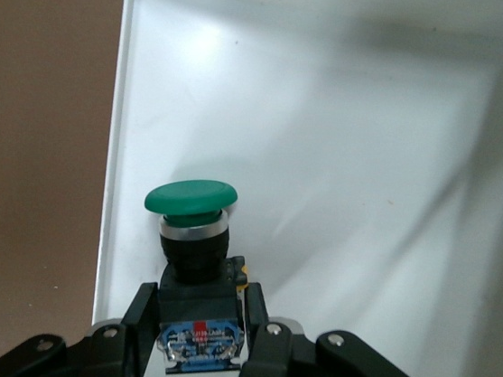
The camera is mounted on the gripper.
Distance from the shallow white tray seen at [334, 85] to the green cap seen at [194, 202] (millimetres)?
107mm
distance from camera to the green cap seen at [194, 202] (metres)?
0.143m
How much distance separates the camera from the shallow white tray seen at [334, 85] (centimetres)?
19.3cm
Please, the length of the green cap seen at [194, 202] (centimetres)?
3.7cm
